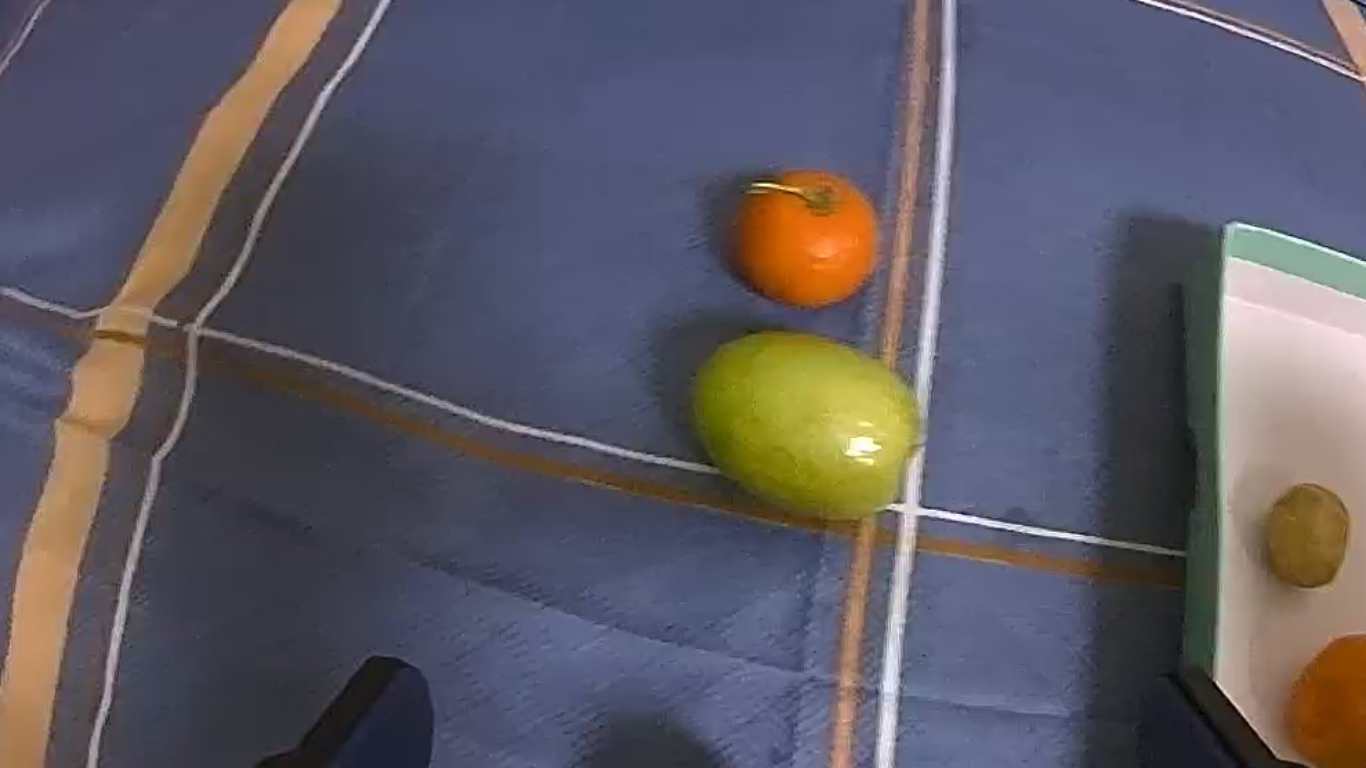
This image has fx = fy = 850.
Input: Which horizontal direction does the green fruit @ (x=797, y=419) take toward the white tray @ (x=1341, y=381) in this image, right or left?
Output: Right.
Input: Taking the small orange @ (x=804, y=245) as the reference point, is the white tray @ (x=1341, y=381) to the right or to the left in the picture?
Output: Right.
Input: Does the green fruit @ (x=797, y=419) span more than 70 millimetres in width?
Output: Nope.
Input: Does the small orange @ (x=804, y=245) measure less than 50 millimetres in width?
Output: Yep.
